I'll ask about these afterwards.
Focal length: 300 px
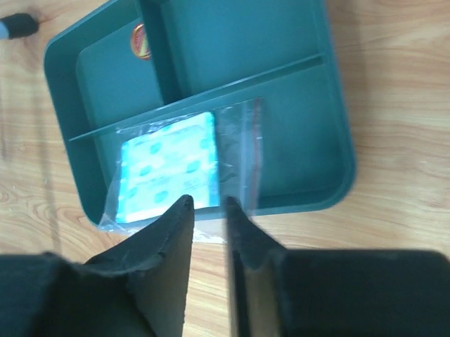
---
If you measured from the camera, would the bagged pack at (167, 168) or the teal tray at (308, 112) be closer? teal tray
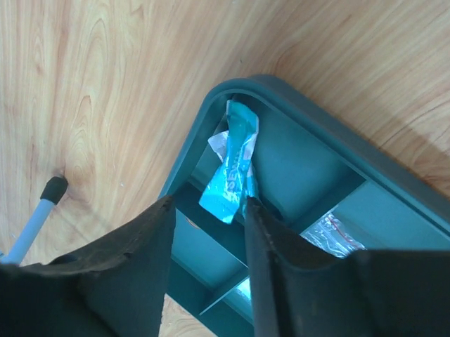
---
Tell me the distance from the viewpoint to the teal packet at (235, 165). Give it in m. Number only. 0.170
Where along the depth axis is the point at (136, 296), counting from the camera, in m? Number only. 0.083
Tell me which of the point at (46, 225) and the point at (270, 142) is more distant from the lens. point at (46, 225)
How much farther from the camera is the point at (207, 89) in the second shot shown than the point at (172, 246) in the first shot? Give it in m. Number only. 0.071
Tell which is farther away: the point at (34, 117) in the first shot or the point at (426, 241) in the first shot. point at (34, 117) in the first shot
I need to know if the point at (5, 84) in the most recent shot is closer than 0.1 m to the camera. No.
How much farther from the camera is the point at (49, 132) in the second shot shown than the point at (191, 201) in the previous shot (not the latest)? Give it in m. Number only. 0.130
